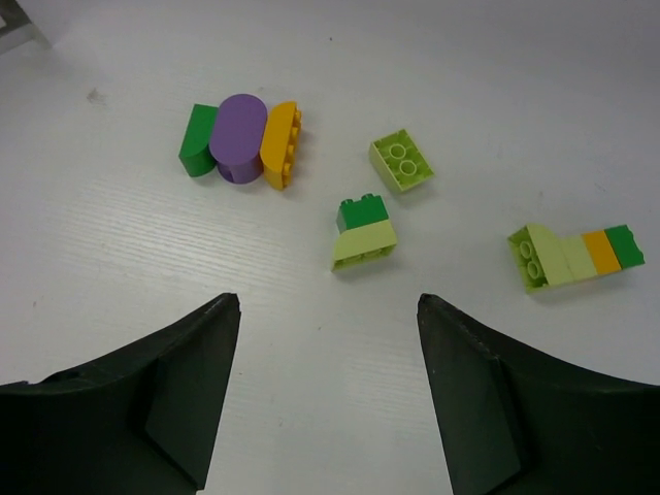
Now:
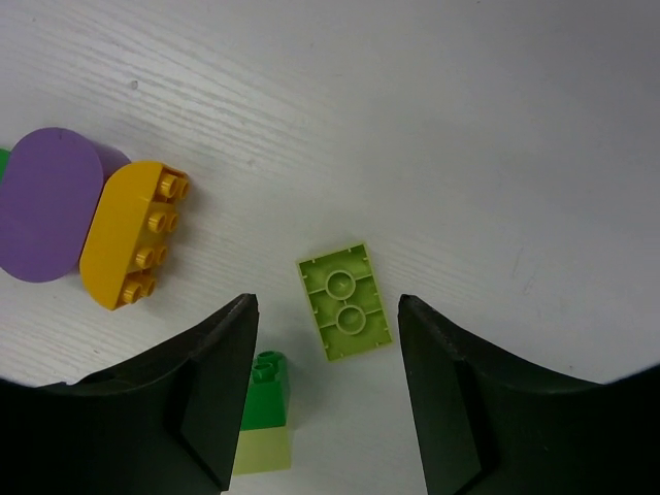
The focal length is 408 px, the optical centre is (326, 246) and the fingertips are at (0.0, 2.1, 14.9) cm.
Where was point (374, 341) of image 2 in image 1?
[423, 175]
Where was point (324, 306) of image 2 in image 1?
[391, 162]
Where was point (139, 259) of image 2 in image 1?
[290, 149]
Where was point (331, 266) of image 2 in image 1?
[391, 142]
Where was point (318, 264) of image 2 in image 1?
[383, 142]
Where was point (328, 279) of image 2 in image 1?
[390, 149]
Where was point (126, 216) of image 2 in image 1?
[281, 126]
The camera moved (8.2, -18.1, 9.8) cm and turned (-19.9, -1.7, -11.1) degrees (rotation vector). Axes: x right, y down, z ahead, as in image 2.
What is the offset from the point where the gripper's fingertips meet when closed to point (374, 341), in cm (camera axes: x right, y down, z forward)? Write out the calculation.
In image 1: (423, 175)
Lens distortion: small
Corrected for the turn = (423, 175) rotated by (19.9, 1.7, 11.1) degrees = (477, 38)
Shift in y = 38 - 341 = -303 px
Pixels from centre = 38 - 246 = -208 px
Depth = (focal length * move down - pixels from centre * move ahead) / shift = (408 * (-18.1) - (-208) * 9.8) / (-303) = (-7384.8 - (-2038.4)) / (-303) = -5346.4 / (-303) = 17.6 cm
Right of the camera = (x - centre x) * depth / focal length = (374 - 326) * 17.6 / 408 = 2.1 cm
Down from the camera = (y - centre y) * depth / focal length = (341 - 246) * 17.6 / 408 = 4.1 cm
Offset = (right, down, depth) - fingertips = (2.1, 4.1, 17.6) - (0.0, 2.1, 14.9) = (2.1, 2.0, 2.7) cm
Between the fingers? no
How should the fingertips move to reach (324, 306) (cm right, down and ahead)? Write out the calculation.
In image 1: (391, 162)
Lens distortion: small
Corrected for the turn = (391, 162) rotated by (19.9, 1.7, 11.1) degrees = (446, 14)
Shift in y = 14 - 306 = -292 px
Pixels from centre = 14 - 246 = -232 px
Depth = (focal length * move down - pixels from centre * move ahead) / shift = (408 * (-18.1) - (-232) * 9.8) / (-292) = (-7384.8 - (-2273.6)) / (-292) = -5111.2 / (-292) = 17.5 cm
Right of the camera = (x - centre x) * depth / focal length = (324 - 326) * 17.5 / 408 = -0.1 cm
Down from the camera = (y - centre y) * depth / focal length = (306 - 246) * 17.5 / 408 = 2.6 cm
Offset = (right, down, depth) - fingertips = (-0.1, 2.6, 17.5) - (0.0, 2.1, 14.9) = (-0.1, 0.5, 2.6) cm
Between the fingers? no
